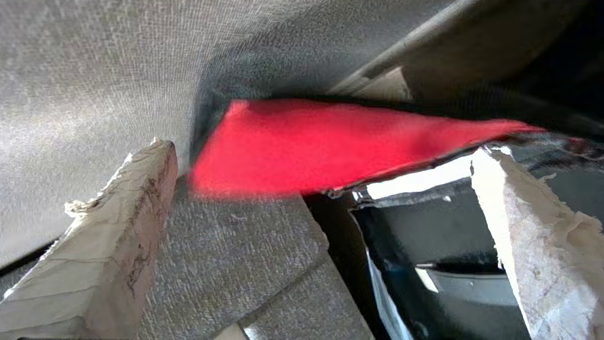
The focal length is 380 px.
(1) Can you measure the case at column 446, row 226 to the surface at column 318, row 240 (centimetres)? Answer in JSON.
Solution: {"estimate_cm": 42.0}
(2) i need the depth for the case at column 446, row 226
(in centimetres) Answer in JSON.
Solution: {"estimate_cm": 33.2}
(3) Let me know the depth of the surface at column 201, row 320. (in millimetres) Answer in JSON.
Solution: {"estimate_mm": 637}
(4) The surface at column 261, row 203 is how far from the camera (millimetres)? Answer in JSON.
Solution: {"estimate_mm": 698}
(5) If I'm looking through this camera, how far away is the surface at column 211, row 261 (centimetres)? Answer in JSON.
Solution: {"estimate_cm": 65.5}
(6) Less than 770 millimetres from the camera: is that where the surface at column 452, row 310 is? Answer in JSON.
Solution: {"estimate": true}
